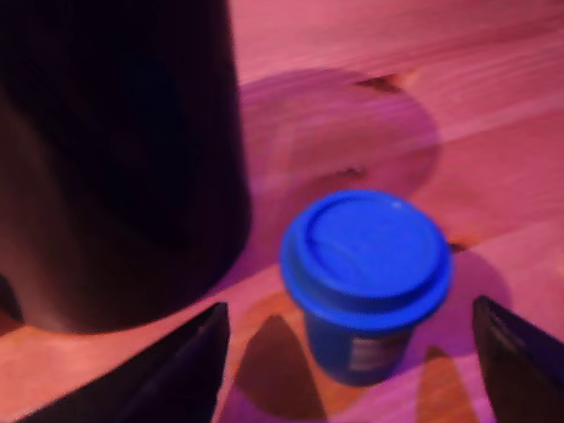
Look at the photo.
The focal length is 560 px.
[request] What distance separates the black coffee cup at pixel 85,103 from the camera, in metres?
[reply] 0.101m
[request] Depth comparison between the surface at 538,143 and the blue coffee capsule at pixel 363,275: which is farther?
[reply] the surface at 538,143
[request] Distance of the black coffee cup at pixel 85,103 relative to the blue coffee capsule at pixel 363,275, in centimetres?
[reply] 6.1cm
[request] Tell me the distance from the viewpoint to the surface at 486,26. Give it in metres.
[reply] 0.258m
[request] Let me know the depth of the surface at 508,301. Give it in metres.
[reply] 0.154m
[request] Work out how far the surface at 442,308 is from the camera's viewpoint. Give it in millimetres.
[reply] 153mm
